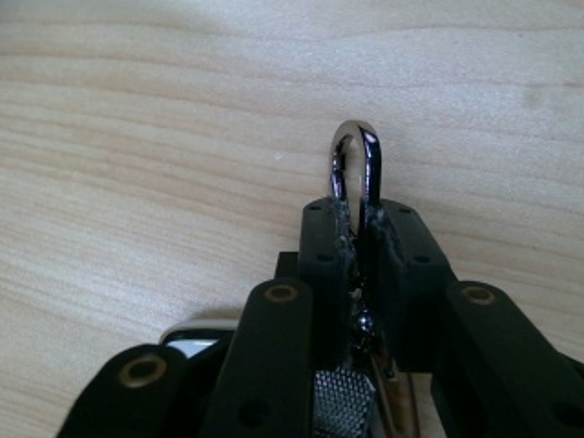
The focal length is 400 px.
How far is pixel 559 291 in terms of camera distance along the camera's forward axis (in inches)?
3.95

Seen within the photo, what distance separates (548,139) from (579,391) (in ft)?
0.253

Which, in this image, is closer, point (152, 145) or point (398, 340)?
point (398, 340)

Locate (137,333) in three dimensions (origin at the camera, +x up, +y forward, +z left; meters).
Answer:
(-0.033, 0.120, 0.045)

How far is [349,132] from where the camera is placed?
10.7 cm

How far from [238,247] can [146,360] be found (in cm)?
5.5

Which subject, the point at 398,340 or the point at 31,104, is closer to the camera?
the point at 398,340

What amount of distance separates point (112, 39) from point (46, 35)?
0.021 metres

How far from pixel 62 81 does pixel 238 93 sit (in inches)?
2.16

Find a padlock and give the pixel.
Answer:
[358,168]

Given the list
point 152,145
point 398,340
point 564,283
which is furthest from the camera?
point 152,145

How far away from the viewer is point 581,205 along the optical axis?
100mm

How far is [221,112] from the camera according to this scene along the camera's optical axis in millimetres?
117

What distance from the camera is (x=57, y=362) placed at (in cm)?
12.4

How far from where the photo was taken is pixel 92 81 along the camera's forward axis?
4.89 inches

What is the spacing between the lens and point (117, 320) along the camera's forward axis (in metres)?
0.121

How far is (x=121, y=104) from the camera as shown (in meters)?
0.123

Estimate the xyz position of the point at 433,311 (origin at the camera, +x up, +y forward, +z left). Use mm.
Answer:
(-17, 73, -27)
